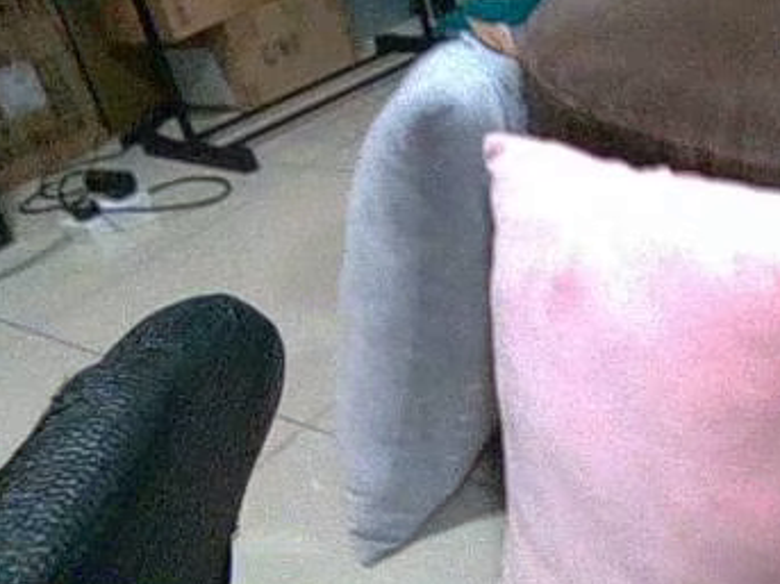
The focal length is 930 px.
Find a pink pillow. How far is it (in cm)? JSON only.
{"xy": [692, 560], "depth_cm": 43.5}
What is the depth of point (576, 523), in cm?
49.5
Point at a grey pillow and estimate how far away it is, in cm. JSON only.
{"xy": [419, 398], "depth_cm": 72.5}
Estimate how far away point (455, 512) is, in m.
0.805
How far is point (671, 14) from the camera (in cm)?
57.2
